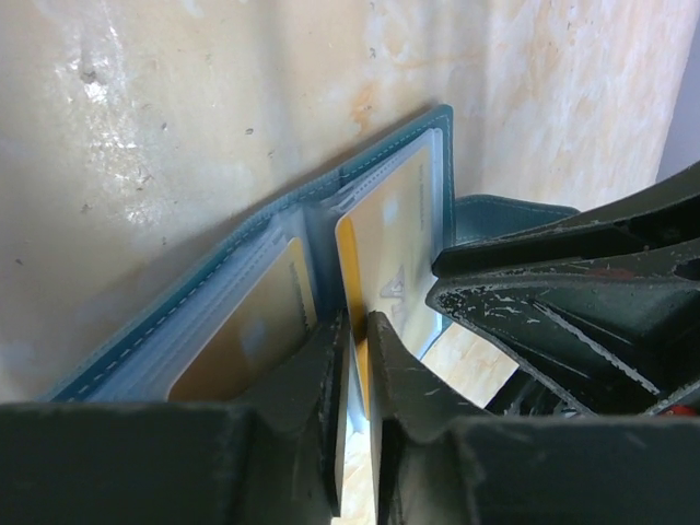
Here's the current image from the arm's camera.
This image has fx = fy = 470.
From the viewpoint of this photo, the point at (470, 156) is 19.6 centimetres away.
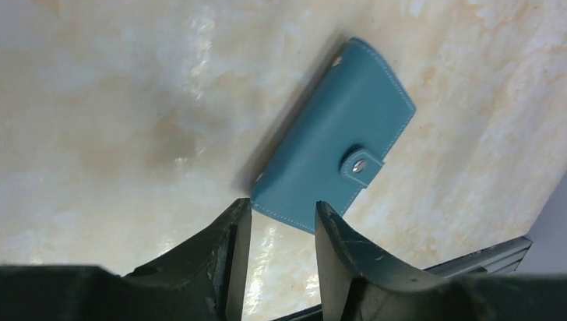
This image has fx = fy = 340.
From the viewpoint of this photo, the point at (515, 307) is 3.1 centimetres away.
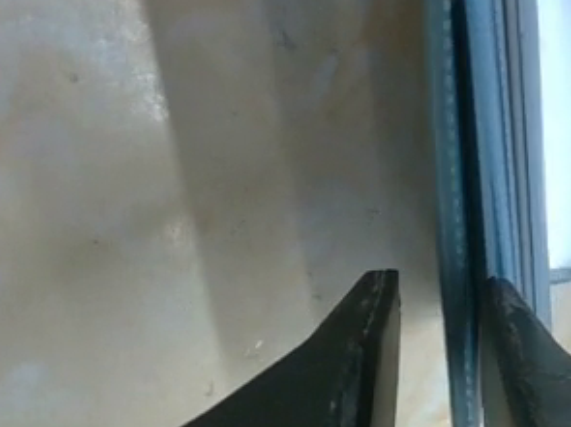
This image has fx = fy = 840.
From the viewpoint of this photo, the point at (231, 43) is 16.3 centimetres away.
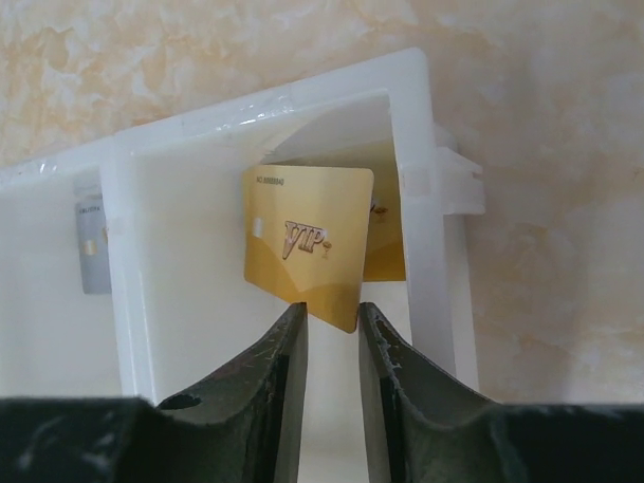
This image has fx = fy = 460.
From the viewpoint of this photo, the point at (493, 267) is 18.5 centimetres away.
